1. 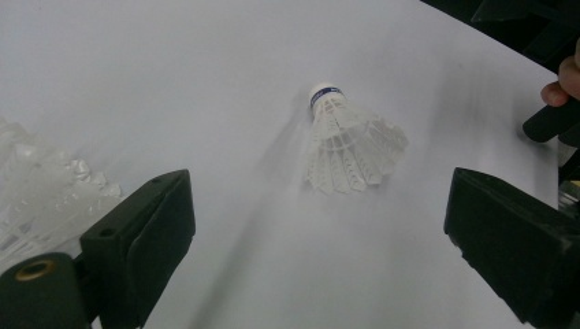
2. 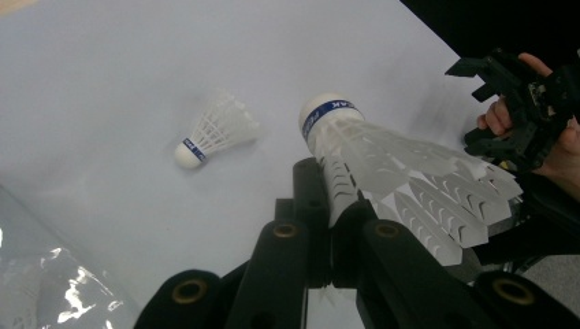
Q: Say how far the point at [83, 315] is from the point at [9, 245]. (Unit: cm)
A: roughly 7.8 cm
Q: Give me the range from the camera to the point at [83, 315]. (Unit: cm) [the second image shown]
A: roughly 22.7 cm
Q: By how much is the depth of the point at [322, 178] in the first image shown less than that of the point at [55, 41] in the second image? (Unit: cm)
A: 7.7 cm
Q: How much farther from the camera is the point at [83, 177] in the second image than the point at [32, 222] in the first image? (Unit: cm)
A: 13.7 cm
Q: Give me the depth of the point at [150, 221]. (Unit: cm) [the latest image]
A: roughly 26.3 cm
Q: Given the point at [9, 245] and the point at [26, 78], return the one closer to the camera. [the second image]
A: the point at [9, 245]
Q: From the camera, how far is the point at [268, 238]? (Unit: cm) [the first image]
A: roughly 17.5 cm
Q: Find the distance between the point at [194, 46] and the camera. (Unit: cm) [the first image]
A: roughly 23.7 cm
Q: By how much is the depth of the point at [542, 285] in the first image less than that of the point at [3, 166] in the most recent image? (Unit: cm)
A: 18.5 cm
